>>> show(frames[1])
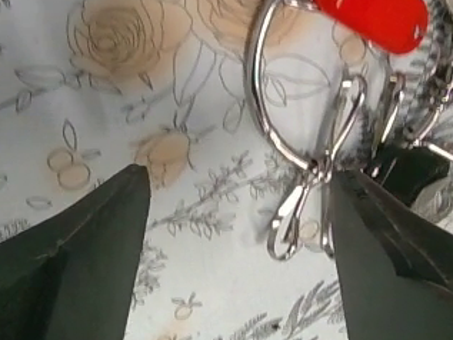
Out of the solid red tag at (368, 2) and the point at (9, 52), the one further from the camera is the solid red tag at (368, 2).
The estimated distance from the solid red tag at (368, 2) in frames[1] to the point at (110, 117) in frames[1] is 3 inches.
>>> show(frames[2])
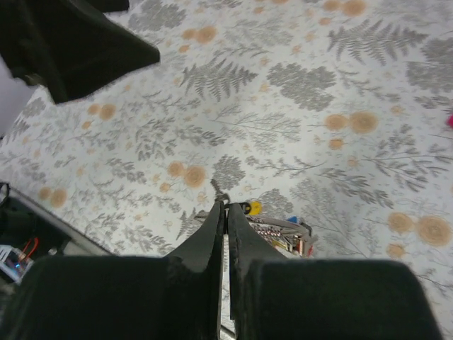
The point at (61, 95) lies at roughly 7 inches from the camera.
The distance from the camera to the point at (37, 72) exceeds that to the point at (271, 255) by 4 inches.
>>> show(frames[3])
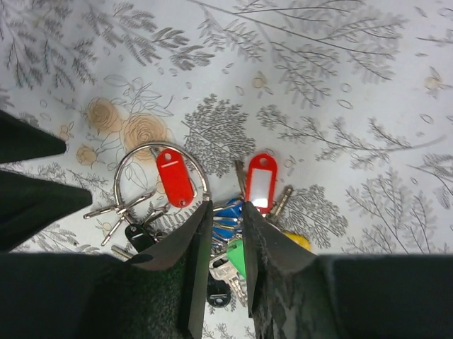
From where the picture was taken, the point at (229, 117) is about 8 inches away.
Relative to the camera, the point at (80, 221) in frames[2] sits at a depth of 20 inches.
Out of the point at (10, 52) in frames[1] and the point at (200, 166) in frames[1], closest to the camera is the point at (10, 52) in frames[1].
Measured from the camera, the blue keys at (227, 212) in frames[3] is 9 inches away.
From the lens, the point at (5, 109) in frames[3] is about 10 inches away.
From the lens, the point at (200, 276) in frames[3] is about 3 inches away.
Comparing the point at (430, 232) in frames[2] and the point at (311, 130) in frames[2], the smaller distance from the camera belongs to the point at (430, 232) in frames[2].
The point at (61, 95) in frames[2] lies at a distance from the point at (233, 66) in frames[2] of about 16 inches.
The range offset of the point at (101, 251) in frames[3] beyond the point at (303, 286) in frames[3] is 9 inches.
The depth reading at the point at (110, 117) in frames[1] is 6 inches.
